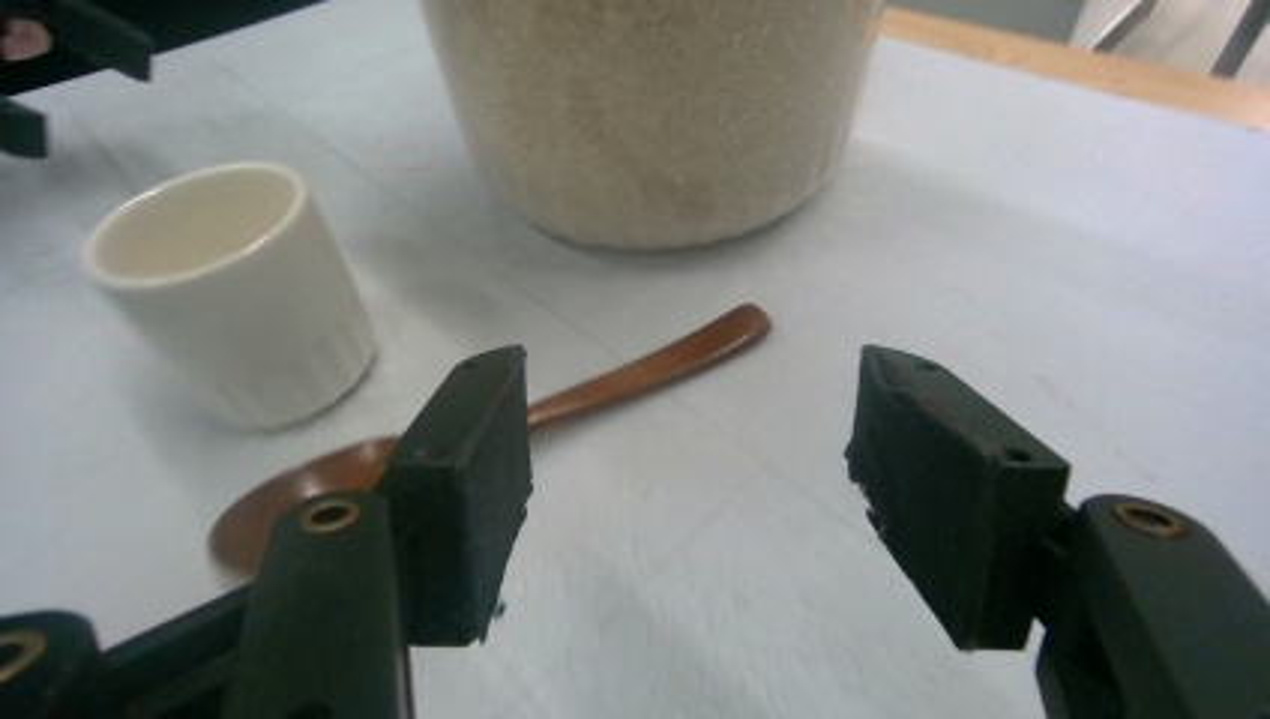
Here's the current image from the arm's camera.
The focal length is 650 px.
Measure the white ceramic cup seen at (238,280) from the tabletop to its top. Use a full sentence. In this pose, the height of the white ceramic cup seen at (238,280) is 0.069m.
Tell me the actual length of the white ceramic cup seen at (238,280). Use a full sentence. In real life, the white ceramic cup seen at (238,280) is about 0.087m long.
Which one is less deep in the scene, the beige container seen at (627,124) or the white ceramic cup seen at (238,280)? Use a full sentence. Of the white ceramic cup seen at (238,280) and the beige container seen at (627,124), the one nearer the lens is the white ceramic cup.
